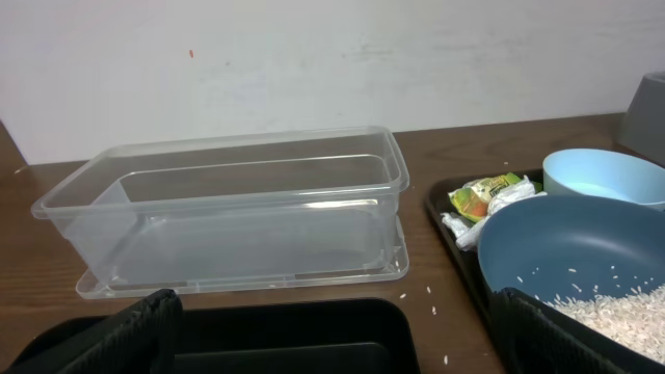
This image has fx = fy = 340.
- Along the gripper's pointing direction, would the rice at (627, 318) lie beyond a 50 millimetres advance? Return a boolean.
- True
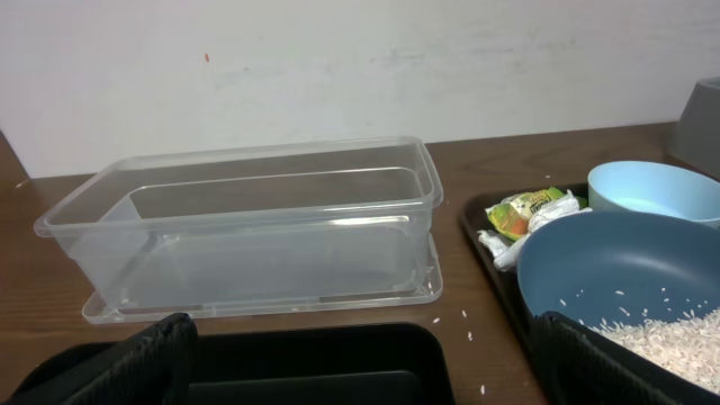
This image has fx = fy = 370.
- Along the gripper's pointing direction, would the rice at (678, 344) lie beyond a 200 millimetres advance? Return a boolean.
- False
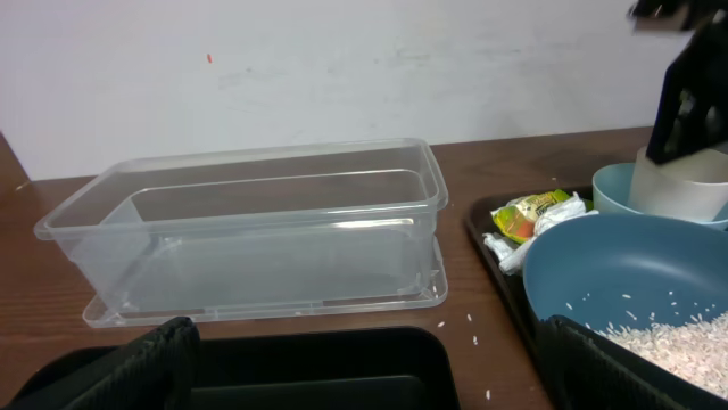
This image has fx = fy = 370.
- Along the gripper's pointing direction, would the rice at (686, 349) lie beyond a 200 millimetres advance? Return a boolean.
- False
